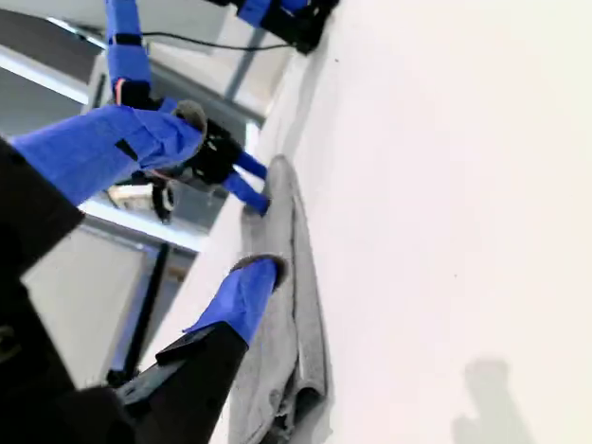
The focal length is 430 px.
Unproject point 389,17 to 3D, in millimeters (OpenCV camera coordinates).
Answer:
(89, -194, 407)

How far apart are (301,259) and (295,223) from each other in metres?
0.053

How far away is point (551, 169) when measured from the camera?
17.2 cm

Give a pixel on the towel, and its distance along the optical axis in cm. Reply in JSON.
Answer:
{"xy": [294, 308], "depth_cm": 32.6}

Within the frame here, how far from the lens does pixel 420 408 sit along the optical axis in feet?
0.609

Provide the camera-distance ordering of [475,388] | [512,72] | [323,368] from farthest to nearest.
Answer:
[323,368] > [512,72] > [475,388]

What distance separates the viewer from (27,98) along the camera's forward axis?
1.717 m

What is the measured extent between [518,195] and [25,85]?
1979mm

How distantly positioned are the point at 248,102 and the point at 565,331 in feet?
9.054

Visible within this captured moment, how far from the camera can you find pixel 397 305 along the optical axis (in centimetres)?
22.4

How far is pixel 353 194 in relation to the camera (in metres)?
0.321

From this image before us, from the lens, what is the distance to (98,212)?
1.578 meters

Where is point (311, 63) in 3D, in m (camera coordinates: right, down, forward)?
(0.022, -0.227, 0.615)

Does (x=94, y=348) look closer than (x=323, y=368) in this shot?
No

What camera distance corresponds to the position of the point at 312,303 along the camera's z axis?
0.997 ft

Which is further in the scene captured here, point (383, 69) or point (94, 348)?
point (94, 348)

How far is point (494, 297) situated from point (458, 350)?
0.088ft

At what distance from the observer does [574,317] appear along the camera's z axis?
5.57 inches
